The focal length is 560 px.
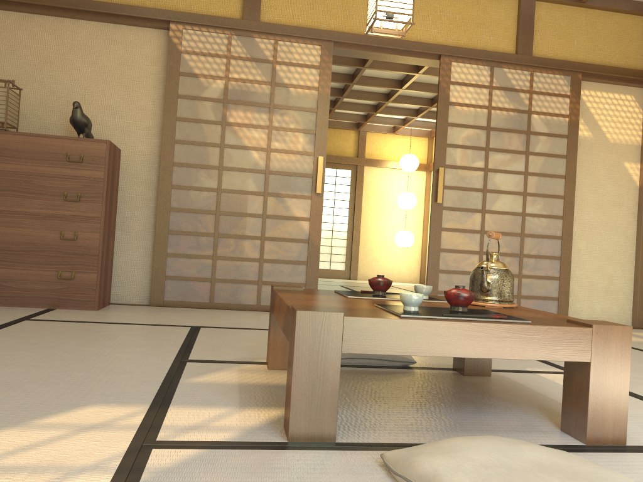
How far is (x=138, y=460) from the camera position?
1.29 m

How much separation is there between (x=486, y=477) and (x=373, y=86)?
24.1 ft

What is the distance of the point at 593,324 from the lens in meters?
1.64

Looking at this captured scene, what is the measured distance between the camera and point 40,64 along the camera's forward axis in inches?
172

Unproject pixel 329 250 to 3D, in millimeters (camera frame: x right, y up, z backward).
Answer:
(151, -175, -10725)

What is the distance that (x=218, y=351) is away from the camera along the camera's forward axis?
8.80 feet

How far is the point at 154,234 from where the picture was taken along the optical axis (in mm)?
4486

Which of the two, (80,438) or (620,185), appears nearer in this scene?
(80,438)

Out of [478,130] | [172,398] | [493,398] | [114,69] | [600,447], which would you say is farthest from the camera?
[478,130]

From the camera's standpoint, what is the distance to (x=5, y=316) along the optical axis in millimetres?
3333

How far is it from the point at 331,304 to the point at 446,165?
3.22m

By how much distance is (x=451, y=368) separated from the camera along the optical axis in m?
2.62

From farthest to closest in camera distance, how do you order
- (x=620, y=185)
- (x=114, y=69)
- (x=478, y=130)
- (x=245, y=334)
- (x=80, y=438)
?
(x=620, y=185) → (x=478, y=130) → (x=114, y=69) → (x=245, y=334) → (x=80, y=438)

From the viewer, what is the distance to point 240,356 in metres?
2.59

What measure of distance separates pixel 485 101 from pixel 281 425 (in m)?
3.97

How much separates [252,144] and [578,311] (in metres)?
3.28

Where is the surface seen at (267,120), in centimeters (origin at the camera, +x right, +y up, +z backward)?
(-44, 98, -453)

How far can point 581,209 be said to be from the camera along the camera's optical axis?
5073mm

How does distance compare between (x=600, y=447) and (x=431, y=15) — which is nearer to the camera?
(x=600, y=447)

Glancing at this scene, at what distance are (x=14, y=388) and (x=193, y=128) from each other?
9.72 feet

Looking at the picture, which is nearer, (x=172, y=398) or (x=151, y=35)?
(x=172, y=398)

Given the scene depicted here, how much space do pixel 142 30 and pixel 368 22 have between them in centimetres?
216

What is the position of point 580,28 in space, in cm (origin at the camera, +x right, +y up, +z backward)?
(237, 194, -509)
